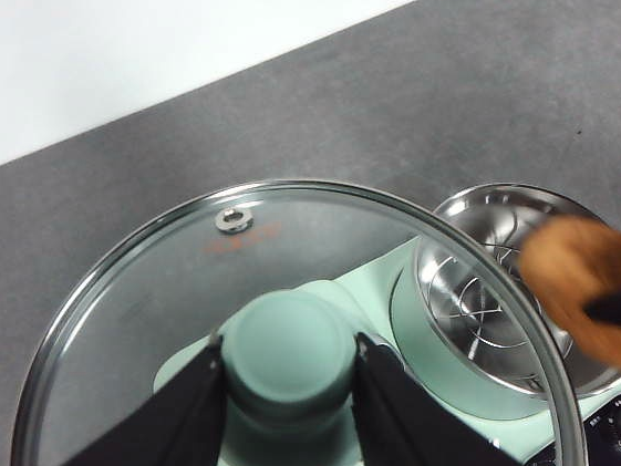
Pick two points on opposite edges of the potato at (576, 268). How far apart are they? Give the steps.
Real size ≈ 7.9 cm
Endpoints: (576, 216), (576, 342)
Size in the image = 342 - 216 = 126 px
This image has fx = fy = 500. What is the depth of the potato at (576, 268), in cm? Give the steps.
Depth = focal length * real size / size in the image = 500 * 7.9 / 126 = 31.3 cm
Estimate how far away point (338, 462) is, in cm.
11.7
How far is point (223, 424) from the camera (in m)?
0.110
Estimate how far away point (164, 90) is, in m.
0.593
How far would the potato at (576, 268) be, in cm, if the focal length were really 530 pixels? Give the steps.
Depth = focal length * real size / size in the image = 530 * 7.9 / 126 = 33.2 cm
